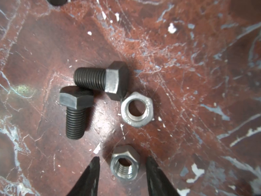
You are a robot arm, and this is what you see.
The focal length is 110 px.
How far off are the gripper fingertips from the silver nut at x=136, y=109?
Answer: roughly 4.4 centimeters
